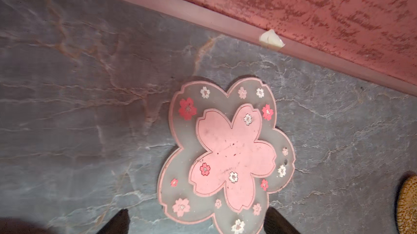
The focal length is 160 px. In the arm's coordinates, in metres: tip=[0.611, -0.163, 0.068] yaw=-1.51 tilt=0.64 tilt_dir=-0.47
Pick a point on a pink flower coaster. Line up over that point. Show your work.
Pink flower coaster: at (225, 156)
Where the gripper would land: (176, 190)
Gap right in the picture ~ 0.050 m
Gap up in the picture ~ 0.025 m
Picture right, in the arm's axes = (cos(yaw), sin(yaw)) = (cos(-1.51), sin(-1.51)) = (0.061, -0.998)
Picture up, in the arm's axes = (-sin(yaw), cos(yaw)) = (0.998, 0.061)
Move = gap right * picture right + gap up * picture up = 0.050 * (0.061, -0.998) + 0.025 * (0.998, 0.061) = (0.028, -0.048) m
Goal = tip + move = (0.611, -0.163) + (0.028, -0.048) = (0.639, -0.211) m
Length of the move = sqrt(0.028**2 + (-0.048)**2) = 0.056 m
Lined up before the move (within 0.02 m)? 0.056 >= 0.02, so no
